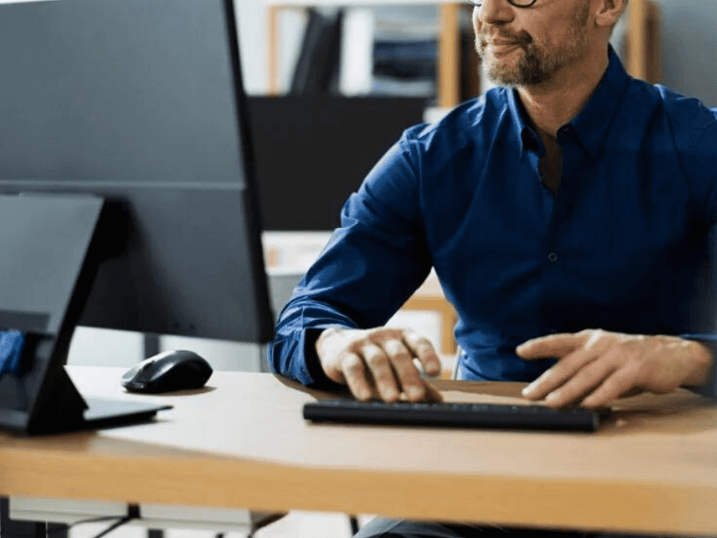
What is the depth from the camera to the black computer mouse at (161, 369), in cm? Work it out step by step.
Opposite edges: (121, 378), (211, 368)
Actual span parallel to the image plane ≈ 10.6 cm
Apparent span = sqrt((211 - 121)^2 + (378 - 368)^2) = 91 px
Focal length ≈ 1290 px
Depth = focal length * actual span / apparent span = 1290 * 10.6 / 91 = 150.3 cm
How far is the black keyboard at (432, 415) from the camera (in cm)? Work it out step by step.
Opposite edges: (302, 409), (599, 419)
Actual span parallel to the image plane ≈ 28.5 cm
Apparent span = sqrt((599 - 302)^2 + (419 - 409)^2) = 297 px
Depth = focal length * actual span / apparent span = 1290 * 28.5 / 297 = 123.8 cm
